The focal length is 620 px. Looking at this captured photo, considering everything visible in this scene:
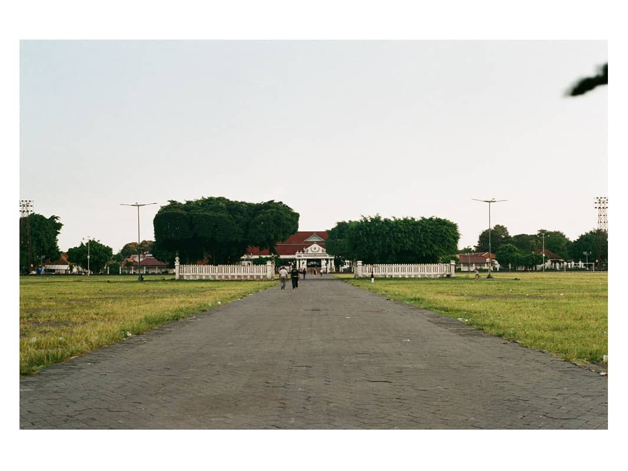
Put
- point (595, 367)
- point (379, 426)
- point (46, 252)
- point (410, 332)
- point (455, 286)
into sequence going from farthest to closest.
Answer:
point (46, 252)
point (455, 286)
point (410, 332)
point (595, 367)
point (379, 426)

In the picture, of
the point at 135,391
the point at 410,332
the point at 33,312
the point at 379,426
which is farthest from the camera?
the point at 33,312

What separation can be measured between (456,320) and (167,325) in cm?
703

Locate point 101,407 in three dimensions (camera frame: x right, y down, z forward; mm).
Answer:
(-2036, 1647, 5900)

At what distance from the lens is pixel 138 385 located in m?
6.99

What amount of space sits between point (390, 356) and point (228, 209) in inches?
2125

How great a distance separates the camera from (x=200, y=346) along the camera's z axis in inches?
412

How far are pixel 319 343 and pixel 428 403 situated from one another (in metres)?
4.79

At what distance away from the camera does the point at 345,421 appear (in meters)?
5.35

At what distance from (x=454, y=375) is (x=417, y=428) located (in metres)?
2.56

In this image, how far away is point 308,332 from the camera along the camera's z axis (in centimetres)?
1254

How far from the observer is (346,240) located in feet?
206

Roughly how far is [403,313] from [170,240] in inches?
1785

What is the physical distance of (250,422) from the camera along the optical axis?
209 inches

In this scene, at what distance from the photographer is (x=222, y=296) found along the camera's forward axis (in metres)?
26.2

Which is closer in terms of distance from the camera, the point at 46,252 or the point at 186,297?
the point at 186,297

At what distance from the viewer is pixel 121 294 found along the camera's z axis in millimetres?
29140

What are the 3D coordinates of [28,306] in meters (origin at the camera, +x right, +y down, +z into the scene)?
(-9.54, 2.36, 20.61)

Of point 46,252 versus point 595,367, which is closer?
point 595,367

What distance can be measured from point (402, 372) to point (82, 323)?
923 cm

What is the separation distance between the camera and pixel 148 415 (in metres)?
5.56

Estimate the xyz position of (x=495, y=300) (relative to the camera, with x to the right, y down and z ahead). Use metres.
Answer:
(6.59, 2.38, 22.38)

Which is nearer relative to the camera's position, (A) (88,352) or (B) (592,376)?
(B) (592,376)
